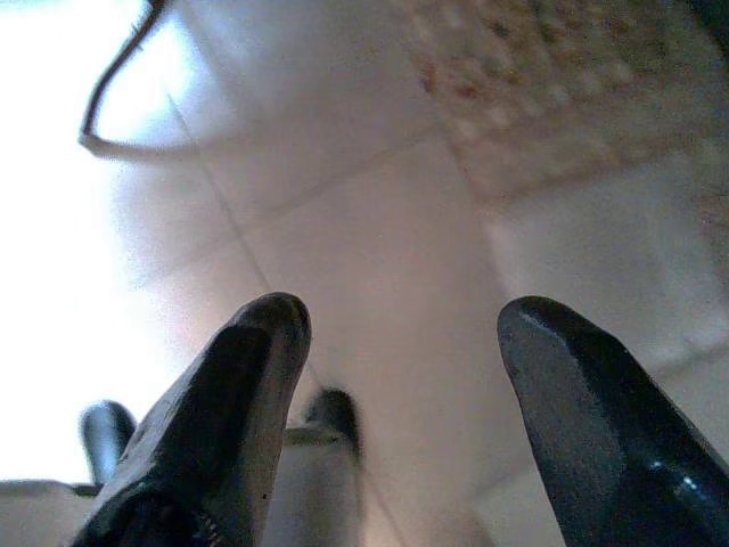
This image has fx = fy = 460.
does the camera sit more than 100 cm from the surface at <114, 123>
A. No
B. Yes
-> A
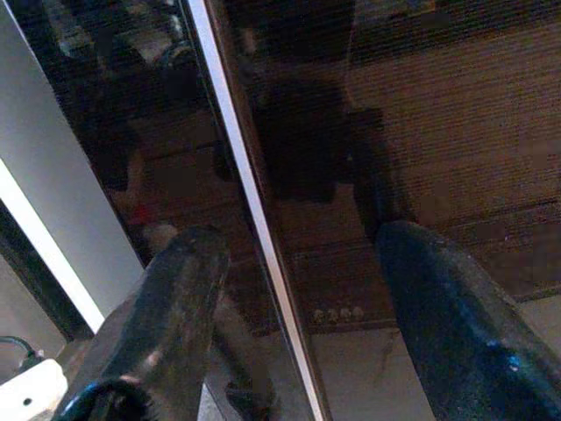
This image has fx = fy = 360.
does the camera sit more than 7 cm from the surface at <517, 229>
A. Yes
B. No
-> A
